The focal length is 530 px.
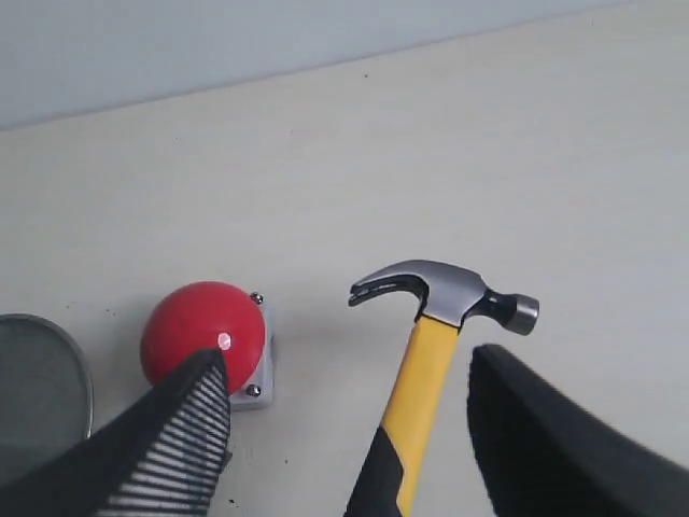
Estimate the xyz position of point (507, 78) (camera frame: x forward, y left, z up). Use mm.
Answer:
(478, -147, 144)

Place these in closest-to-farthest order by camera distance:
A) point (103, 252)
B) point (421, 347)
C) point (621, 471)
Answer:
point (621, 471)
point (421, 347)
point (103, 252)

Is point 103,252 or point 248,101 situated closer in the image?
point 103,252

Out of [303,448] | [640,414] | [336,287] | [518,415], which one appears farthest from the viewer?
[336,287]

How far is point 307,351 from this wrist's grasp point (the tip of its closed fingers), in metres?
0.298

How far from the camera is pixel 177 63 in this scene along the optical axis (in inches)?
20.60

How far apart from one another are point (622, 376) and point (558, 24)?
318 millimetres

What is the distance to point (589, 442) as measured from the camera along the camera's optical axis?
7.8 centimetres

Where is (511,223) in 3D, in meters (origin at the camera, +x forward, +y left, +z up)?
(0.418, -0.133, 0.012)

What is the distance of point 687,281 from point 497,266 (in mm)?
125

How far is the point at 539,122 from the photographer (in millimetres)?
451

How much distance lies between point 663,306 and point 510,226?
116 millimetres

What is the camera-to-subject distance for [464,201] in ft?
1.428

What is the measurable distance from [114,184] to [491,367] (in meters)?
0.506

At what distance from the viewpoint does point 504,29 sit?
1.648 ft

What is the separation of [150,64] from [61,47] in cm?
7.7

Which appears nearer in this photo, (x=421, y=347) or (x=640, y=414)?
(x=421, y=347)

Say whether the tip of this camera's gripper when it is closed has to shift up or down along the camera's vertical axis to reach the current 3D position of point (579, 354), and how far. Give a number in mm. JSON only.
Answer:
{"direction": "down", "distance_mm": 46}

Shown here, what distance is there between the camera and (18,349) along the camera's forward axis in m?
0.462

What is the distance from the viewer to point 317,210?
0.465 metres

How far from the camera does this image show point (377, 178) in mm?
464

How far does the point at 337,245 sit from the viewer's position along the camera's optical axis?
0.445 m

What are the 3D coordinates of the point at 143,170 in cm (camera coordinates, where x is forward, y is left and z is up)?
(53.2, 19.9, 6.8)

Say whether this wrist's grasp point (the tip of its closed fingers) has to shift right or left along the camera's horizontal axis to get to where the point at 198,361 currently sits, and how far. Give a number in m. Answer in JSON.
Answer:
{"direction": "left", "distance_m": 0.030}

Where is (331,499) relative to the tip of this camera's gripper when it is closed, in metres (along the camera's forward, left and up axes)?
(0.242, 0.010, -0.143)

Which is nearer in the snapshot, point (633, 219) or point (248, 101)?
point (633, 219)

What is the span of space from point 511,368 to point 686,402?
12.26 inches
